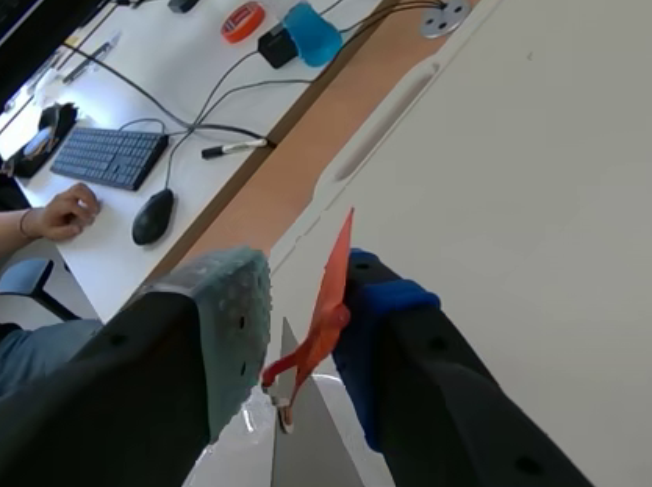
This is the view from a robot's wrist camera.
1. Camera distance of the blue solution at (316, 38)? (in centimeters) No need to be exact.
Roughly 90cm
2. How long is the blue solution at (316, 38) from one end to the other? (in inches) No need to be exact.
Roughly 3in
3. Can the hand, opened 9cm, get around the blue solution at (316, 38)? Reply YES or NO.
YES
